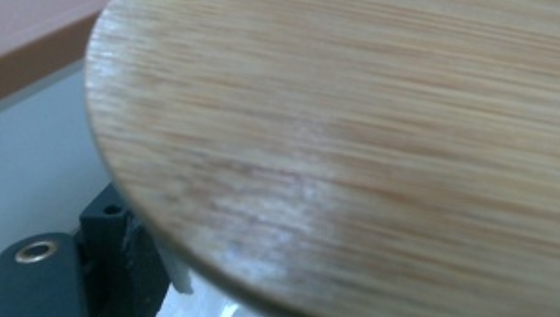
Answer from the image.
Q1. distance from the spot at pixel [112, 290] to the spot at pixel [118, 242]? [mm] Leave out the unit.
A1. 11

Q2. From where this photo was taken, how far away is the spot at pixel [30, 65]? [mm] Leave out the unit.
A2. 112

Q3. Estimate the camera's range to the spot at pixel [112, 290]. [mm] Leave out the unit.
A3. 80

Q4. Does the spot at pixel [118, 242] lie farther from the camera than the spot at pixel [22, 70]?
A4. Nope.

